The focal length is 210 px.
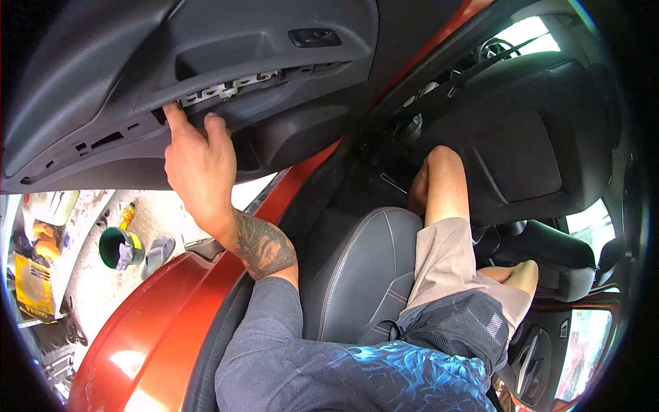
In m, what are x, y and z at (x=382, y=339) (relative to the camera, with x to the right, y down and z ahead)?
(0.138, 0.285, 0.374)

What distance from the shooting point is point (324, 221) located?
2.256 ft

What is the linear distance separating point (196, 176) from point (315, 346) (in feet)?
0.802

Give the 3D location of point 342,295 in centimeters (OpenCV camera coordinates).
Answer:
(4.2, 15.5, 34.5)

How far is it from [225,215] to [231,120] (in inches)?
5.05

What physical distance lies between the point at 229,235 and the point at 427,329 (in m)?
0.349

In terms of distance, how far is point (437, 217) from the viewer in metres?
0.405

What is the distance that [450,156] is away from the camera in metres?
0.438

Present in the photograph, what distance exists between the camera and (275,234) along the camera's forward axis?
0.980 feet

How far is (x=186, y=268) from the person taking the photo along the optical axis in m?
0.323

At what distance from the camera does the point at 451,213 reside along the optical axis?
0.392 meters

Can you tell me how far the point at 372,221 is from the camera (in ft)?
1.347

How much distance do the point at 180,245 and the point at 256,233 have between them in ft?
2.553

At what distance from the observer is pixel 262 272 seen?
0.303 m

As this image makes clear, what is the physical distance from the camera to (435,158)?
0.450 meters

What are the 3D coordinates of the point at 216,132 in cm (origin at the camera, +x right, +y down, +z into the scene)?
(-9.8, -7.2, 17.6)
